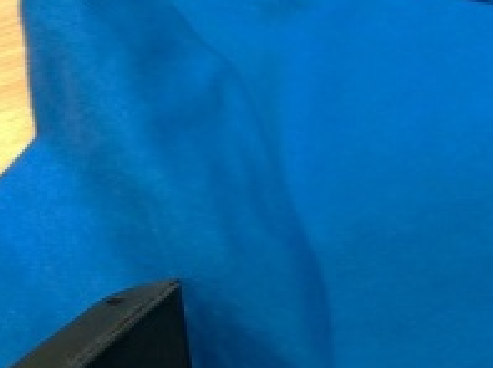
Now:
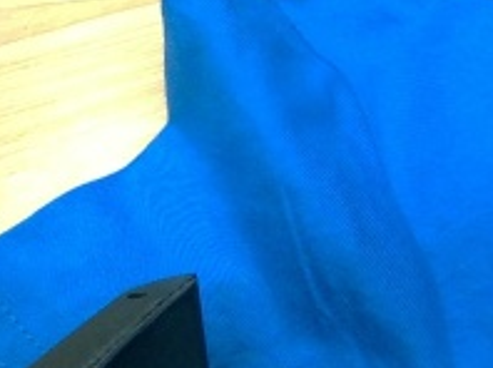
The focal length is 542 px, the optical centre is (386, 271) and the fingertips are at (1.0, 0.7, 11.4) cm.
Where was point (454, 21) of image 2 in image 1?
[358, 3]
